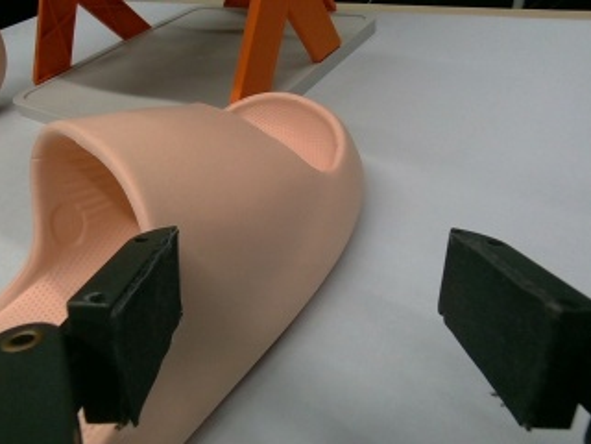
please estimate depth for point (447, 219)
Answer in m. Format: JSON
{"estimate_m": 0.195}

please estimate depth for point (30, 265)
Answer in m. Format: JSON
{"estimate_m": 0.148}

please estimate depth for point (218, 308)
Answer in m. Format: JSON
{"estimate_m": 0.122}

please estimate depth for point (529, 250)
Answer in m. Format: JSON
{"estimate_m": 0.177}

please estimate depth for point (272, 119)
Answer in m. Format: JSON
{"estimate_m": 0.212}

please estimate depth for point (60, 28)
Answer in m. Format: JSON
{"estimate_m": 0.354}

